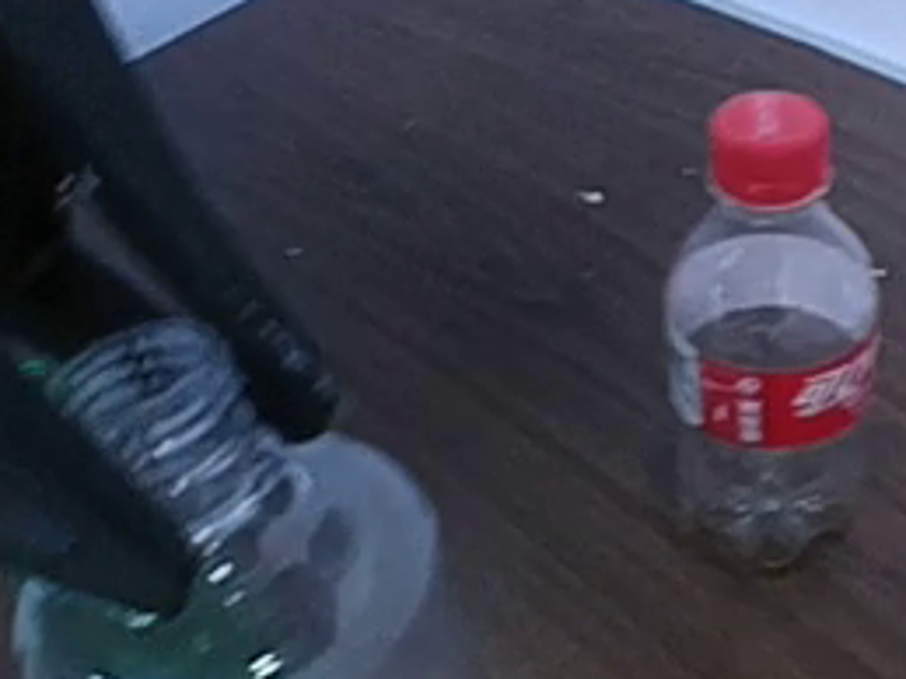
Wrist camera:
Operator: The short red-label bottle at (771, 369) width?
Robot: About 6.0 cm
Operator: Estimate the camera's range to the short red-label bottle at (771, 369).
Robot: About 31.8 cm
